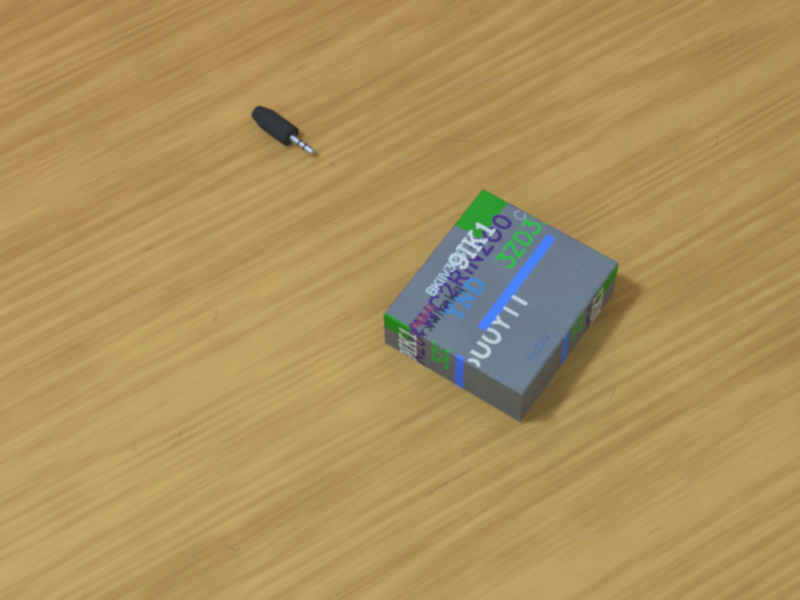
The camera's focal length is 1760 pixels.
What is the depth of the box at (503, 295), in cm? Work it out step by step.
True size ~ 8.2 cm
Edges: (445, 377), (553, 227)
Size in the image = sqrt((553 - 445)**2 + (377 - 227)**2) = 185 px
Depth = focal length * true size / size in the image = 1760 * 8.2 / 185 = 78.0 cm
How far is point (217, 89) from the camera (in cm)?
85.3
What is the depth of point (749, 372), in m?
0.768
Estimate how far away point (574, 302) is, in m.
0.757
